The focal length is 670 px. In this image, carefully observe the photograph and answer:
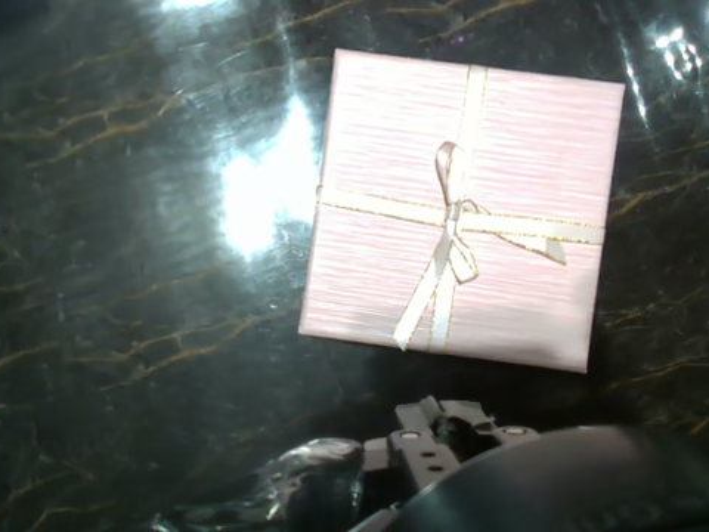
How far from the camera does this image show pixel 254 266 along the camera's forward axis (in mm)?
420

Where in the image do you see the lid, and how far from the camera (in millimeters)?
(461, 207), 375 millimeters

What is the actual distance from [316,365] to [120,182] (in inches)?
6.67

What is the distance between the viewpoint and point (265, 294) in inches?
16.56

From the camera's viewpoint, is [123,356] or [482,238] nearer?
[482,238]

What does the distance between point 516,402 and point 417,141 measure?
0.178 metres

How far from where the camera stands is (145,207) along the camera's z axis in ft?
1.365

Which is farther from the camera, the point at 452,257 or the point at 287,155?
the point at 287,155

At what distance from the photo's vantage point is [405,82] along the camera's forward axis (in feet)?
1.224

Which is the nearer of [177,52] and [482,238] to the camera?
[482,238]

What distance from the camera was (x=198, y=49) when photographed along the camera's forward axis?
417mm

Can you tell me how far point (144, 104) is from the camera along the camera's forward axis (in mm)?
415

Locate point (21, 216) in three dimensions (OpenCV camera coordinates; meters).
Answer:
(-0.209, -0.031, 0.412)

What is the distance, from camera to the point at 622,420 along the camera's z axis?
1.418ft

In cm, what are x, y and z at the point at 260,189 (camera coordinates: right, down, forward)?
(-5.9, -4.8, 42.0)

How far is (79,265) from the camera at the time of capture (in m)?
0.414

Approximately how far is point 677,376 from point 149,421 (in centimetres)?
33.4

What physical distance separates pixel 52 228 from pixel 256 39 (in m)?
0.175
